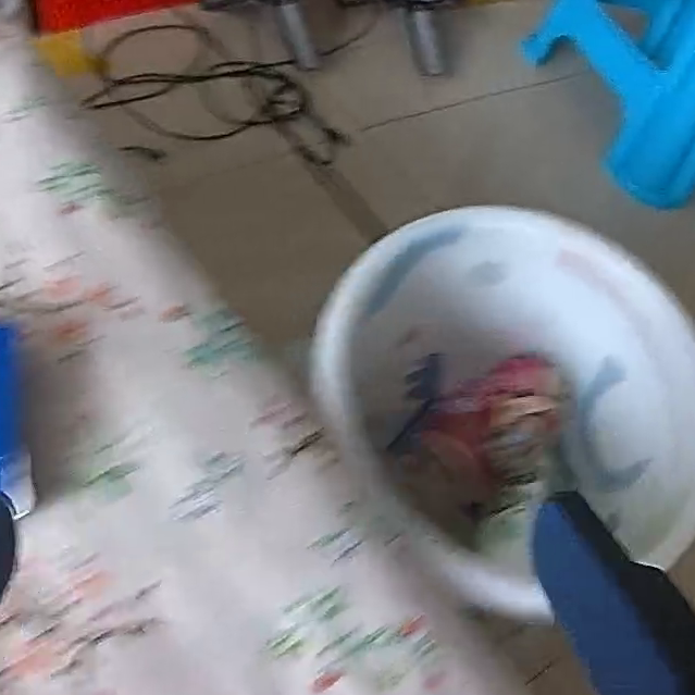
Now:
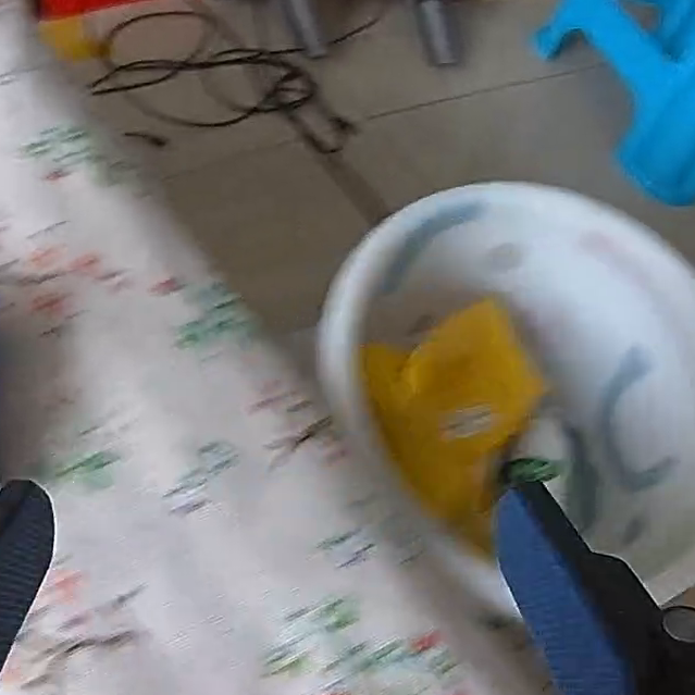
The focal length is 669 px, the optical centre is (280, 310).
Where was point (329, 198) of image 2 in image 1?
[321, 210]
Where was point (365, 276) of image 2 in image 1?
[357, 294]
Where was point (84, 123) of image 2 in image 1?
[93, 157]
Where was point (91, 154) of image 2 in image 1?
[102, 188]
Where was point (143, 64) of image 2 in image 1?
[139, 78]
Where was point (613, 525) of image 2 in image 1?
hidden
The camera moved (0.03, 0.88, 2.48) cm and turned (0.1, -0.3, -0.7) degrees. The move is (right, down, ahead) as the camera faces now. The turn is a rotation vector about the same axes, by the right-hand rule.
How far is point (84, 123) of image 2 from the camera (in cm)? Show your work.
In image 1: (93, 157)
Lens distortion: too large to triangulate
Depth by eye: about 26.3 cm
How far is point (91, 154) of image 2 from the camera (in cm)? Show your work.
In image 1: (102, 188)
Lens distortion: too large to triangulate
Depth by eye: about 25.2 cm
